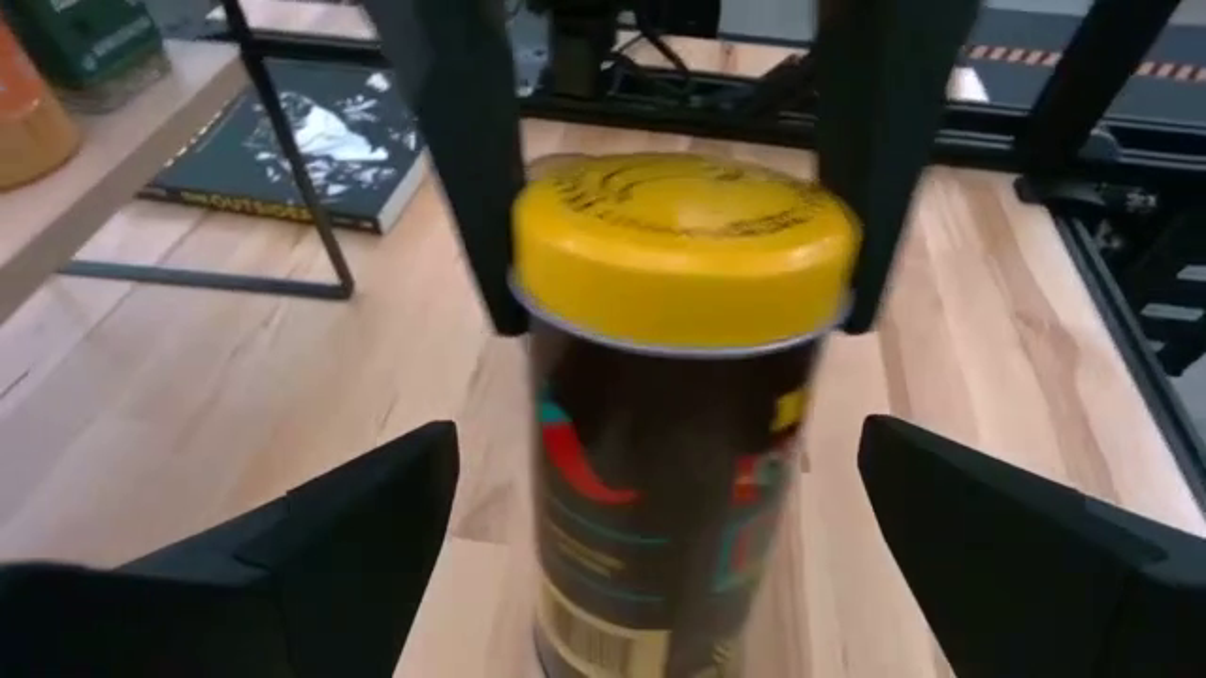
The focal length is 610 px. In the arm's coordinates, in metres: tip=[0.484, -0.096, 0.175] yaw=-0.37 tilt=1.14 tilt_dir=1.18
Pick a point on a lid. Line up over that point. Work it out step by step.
Lid: at (684, 251)
Where the gripper would land: (664, 452)
Gap right in the image ≈ -0.004 m
Gap up in the image ≈ -0.007 m (as if seen from straight overhead; perspective puts the point's pixel above the landing spot)
Image right, in the arm's axes = (cos(yaw), sin(yaw)) = (cos(-0.37), sin(-0.37)) = (0.932, -0.362)
Image up, in the arm's axes = (-sin(yaw), cos(yaw)) = (0.362, 0.932)
Move = gap right · image right + gap up · image up = -0.004 · (0.932, -0.362) + (-0.007) · (0.362, 0.932) = (-0.006, -0.005) m
Goal = tip + move = (0.484, -0.096) + (-0.006, -0.005) = (0.478, -0.101) m
Distance to move = √((-0.006)² + (-0.005)²) = 0.008 m
Lined up already (within 0.02 m)? 0.008 < 0.02, so yes
